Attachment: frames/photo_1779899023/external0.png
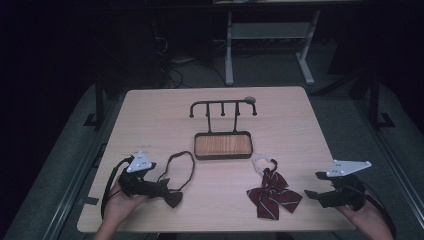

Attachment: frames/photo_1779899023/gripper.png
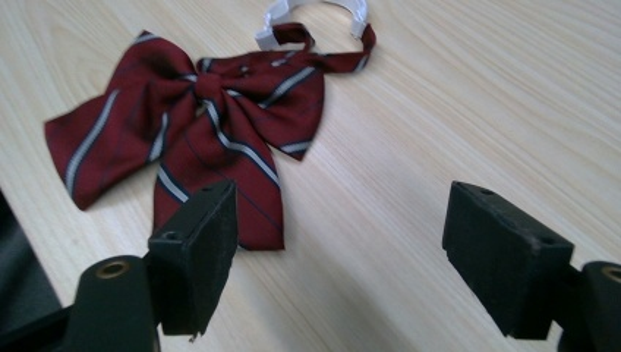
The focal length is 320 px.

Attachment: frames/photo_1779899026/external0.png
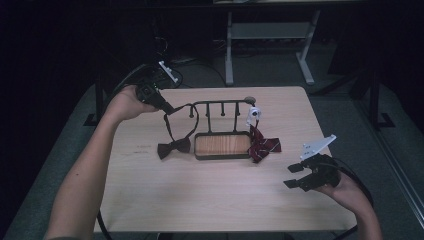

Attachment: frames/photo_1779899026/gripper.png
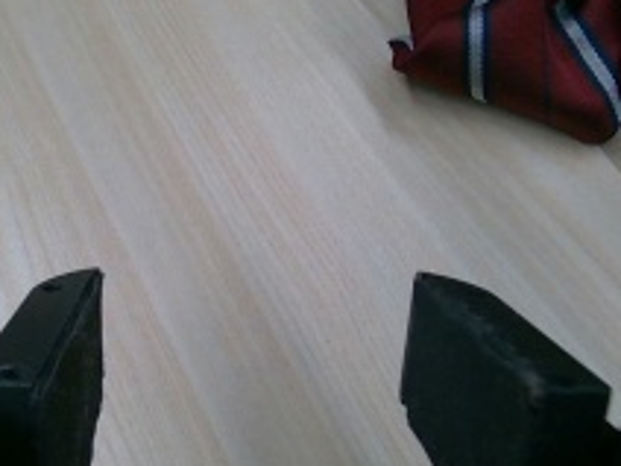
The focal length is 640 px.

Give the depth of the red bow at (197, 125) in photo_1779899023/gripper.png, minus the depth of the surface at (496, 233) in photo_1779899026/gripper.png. -3.0 centimetres.
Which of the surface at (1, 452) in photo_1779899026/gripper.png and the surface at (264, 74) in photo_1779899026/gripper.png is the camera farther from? The surface at (264, 74) in photo_1779899026/gripper.png.
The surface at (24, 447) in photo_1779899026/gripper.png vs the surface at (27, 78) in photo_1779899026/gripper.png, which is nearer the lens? The surface at (24, 447) in photo_1779899026/gripper.png.
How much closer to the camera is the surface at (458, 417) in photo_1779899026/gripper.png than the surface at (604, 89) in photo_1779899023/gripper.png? 11.1 centimetres.
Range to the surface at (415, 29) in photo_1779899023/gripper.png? 22.0 centimetres.
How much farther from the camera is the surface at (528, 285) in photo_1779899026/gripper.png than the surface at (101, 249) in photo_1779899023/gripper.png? 4.1 centimetres.
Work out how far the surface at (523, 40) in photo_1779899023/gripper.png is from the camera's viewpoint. 21.8 centimetres.
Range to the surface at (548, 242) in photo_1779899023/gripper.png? 6.5 centimetres.
